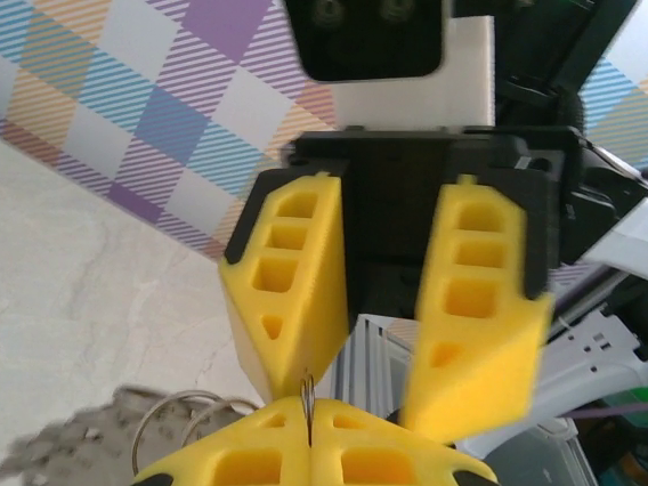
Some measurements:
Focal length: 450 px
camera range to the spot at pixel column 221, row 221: 0.73 meters
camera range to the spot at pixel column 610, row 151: 0.64 meters
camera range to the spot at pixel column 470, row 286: 0.10 meters
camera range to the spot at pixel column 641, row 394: 0.40 meters
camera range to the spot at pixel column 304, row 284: 0.10 meters
